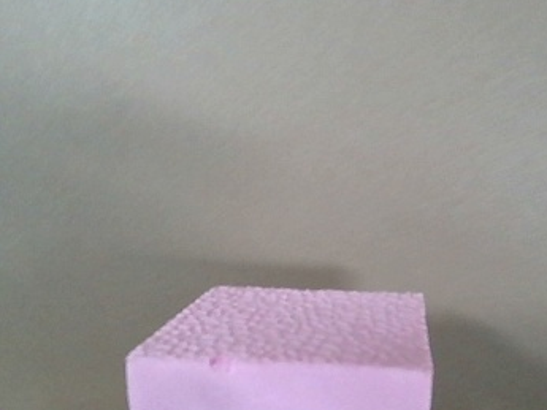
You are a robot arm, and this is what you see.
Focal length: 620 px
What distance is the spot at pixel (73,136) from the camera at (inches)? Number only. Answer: 8.7
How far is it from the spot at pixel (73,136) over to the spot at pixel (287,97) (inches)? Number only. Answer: 2.9
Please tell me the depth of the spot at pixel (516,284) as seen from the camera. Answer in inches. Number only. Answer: 8.0
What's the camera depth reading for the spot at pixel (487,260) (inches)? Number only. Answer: 8.0
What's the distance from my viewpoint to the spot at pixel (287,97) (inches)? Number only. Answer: 8.2
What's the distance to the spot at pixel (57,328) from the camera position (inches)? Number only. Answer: 8.9
